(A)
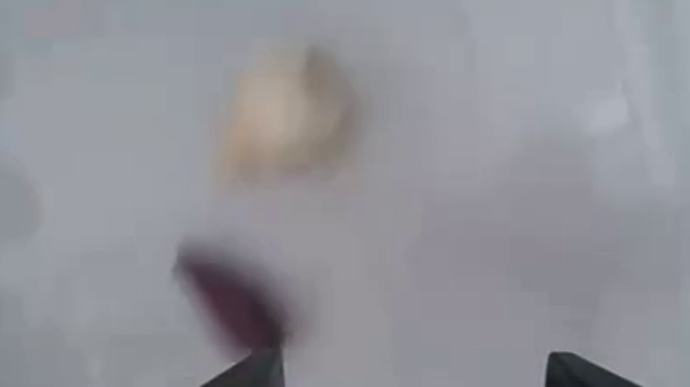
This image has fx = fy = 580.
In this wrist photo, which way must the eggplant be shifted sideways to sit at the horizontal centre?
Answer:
right
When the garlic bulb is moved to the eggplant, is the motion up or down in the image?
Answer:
down
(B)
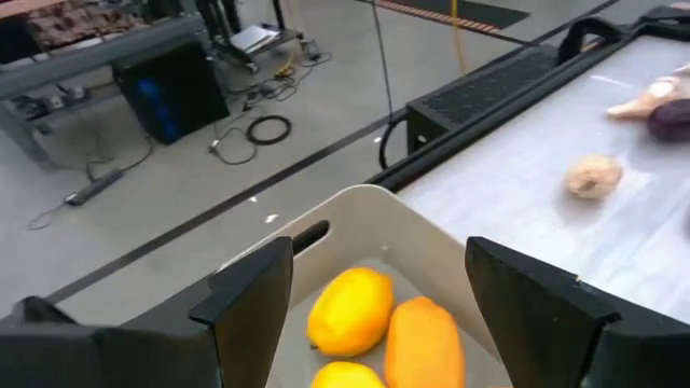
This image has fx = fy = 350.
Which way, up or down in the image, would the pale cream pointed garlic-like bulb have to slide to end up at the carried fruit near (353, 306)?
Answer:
down
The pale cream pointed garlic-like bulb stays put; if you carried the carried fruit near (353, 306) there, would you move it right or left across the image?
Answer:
right
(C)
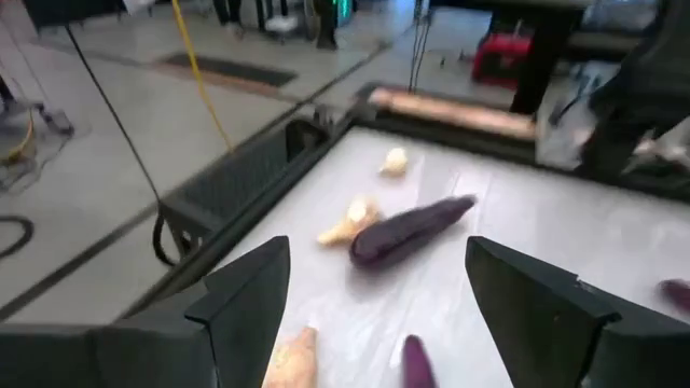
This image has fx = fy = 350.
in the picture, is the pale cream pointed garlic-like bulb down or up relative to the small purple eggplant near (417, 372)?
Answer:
up
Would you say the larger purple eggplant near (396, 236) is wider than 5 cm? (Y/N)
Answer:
N
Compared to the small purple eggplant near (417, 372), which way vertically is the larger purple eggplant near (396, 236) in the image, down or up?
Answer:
up
